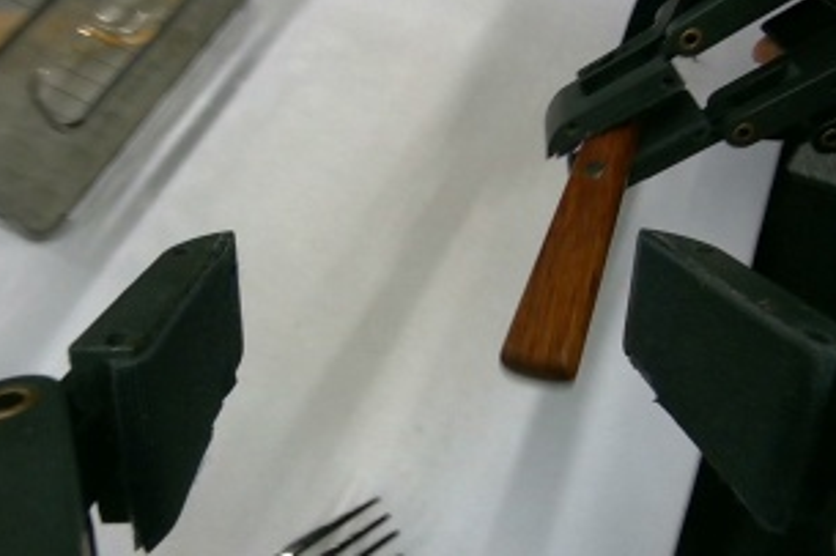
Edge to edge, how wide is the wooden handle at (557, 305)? 1.5 centimeters.
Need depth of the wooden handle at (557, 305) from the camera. 13.9 centimeters.
